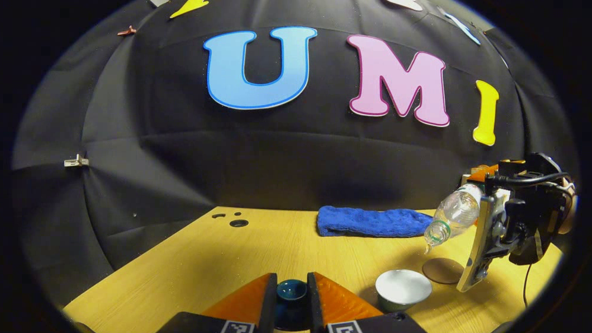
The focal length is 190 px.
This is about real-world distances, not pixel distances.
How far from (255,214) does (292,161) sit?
0.765ft

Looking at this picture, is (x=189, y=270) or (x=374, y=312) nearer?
(x=374, y=312)

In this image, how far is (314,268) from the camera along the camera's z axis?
30.7 cm

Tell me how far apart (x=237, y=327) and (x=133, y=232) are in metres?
0.760

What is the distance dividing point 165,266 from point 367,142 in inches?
23.54

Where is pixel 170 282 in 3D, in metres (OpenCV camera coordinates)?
(-0.210, 0.209, 0.210)

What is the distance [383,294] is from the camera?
0.550 ft

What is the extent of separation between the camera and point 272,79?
0.465 metres

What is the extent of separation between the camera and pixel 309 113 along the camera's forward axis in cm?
50.6

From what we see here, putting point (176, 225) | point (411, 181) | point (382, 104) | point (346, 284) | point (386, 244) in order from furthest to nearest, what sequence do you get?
point (176, 225)
point (411, 181)
point (382, 104)
point (386, 244)
point (346, 284)

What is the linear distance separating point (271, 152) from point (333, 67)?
333 mm

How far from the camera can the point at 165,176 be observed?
0.556 meters

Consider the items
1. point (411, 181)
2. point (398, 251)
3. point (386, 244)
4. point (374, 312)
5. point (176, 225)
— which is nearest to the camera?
point (374, 312)

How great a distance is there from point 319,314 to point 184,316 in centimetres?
6.9

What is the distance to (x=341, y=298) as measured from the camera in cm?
8.6

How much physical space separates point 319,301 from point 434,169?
63.1cm

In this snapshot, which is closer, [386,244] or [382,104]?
[386,244]

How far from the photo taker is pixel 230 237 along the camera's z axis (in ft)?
1.405

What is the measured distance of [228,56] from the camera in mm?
431

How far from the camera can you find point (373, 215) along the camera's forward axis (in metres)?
0.549

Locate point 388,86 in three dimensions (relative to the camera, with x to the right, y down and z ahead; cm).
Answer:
(26.2, -26.6, 45.9)

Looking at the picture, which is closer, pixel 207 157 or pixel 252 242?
pixel 252 242

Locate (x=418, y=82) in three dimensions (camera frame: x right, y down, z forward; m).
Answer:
(0.366, -0.302, 0.438)
